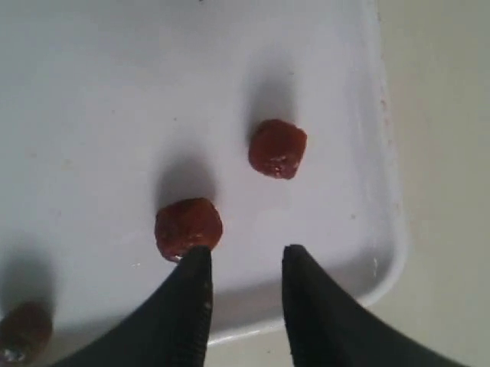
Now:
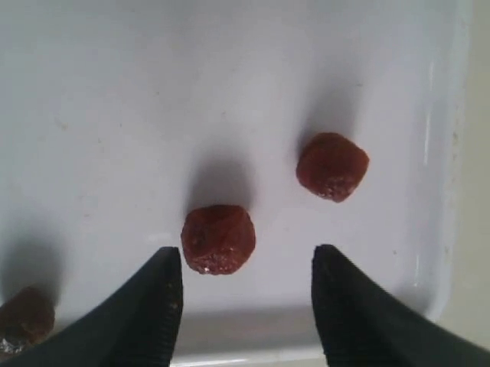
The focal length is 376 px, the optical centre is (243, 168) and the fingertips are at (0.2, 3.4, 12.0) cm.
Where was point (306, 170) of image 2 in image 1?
[256, 155]
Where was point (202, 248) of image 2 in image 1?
[171, 240]
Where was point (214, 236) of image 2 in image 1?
[181, 227]
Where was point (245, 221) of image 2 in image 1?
[209, 210]
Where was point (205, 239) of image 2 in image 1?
[173, 232]
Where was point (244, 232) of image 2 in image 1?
[210, 219]
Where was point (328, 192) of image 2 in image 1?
[275, 171]
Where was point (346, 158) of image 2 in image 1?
[287, 138]
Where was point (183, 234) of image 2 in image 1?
[155, 231]
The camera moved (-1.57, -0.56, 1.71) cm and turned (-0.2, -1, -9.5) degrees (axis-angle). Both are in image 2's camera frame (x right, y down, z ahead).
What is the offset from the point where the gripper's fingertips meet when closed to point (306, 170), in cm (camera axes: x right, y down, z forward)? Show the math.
Same point in image 1: (256, 155)
Lens distortion: small
Without the rotation = (256, 155) rotated by (0.2, 1, 9.5) degrees = (265, 157)
Shift in x = 265 - 306 = -41 px
Pixels from centre = 265 - 243 = 22 px
Depth = (focal length * move right - pixels from centre * move ahead) / shift = (376 * (-1.57) - 22 * 1.71) / (-41) = (-590.32 - 37.62) / (-41) = -627.94 / (-41) = 15.3 cm
Right of the camera = (x - centre x) * depth / focal length = (306 - 243) * 15.3 / 376 = 2.6 cm
Down from the camera = (y - centre y) * depth / focal length = (170 - 168) * 15.3 / 376 = 0.1 cm
From the fingertips = (right, down, depth) - fingertips = (2.6, 0.1, 15.3) - (0.2, 3.4, 12.0) = (2.4, -3.3, 3.3) cm
Would closing now pinch that exact spot? no
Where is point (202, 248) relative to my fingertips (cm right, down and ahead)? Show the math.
Same point in image 1: (171, 240)
Lens distortion: small
Without the rotation = (171, 240) rotated by (0.2, 1, 9.5) degrees = (167, 226)
Shift in x = 167 - 202 = -35 px
Pixels from centre = 167 - 243 = -76 px
Depth = (focal length * move right - pixels from centre * move ahead) / shift = (376 * (-1.57) - (-76) * 1.71) / (-35) = (-590.32 - (-129.96)) / (-35) = -460.36 / (-35) = 13.2 cm
Right of the camera = (x - centre x) * depth / focal length = (202 - 243) * 13.2 / 376 = -1.4 cm
Down from the camera = (y - centre y) * depth / focal length = (248 - 168) * 13.2 / 376 = 2.8 cm
From the fingertips = (right, down, depth) - fingertips = (-1.4, 2.8, 13.2) - (0.2, 3.4, 12.0) = (-1.6, -0.6, 1.2) cm
Would closing now pinch that exact spot? maybe
